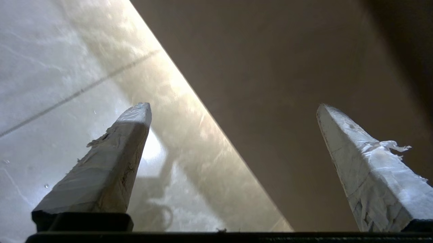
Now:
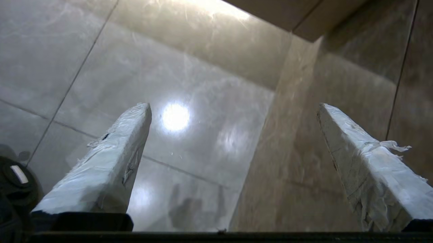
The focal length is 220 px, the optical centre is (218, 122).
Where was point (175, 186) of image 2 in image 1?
out of view
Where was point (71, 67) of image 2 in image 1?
[25, 86]
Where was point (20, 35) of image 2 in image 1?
out of view
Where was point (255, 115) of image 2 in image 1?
[237, 207]
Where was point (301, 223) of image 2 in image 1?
out of view
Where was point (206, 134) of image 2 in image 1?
[172, 218]
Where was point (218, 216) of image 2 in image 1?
out of view
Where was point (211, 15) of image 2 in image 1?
hidden
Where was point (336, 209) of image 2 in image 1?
out of view
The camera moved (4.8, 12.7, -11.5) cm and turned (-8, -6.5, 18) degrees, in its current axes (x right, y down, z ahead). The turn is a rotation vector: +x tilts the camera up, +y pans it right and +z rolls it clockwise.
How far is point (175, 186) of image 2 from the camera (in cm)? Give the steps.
Same point in image 1: out of view, so can't triangulate
Estimated depth ≈ 61.3 cm
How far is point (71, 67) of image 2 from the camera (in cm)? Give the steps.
Same point in image 1: (25, 86)
Lens distortion: small
Corrected for the turn = (25, 86) rotated by (8, 6.5, -18) degrees = (57, 113)
Parallax in y = 113 − 67 = 46 px
Pixels from centre = 113 − 122 = -9 px
Depth = (focal length × move down − pixels from centre × move ahead) ÷ parallax = (220 × 12.7 − (-9) × (-11.5)) ÷ 46 = (2794 − 103.5) ÷ 46 = 2690.5 ÷ 46 = 58.5 cm
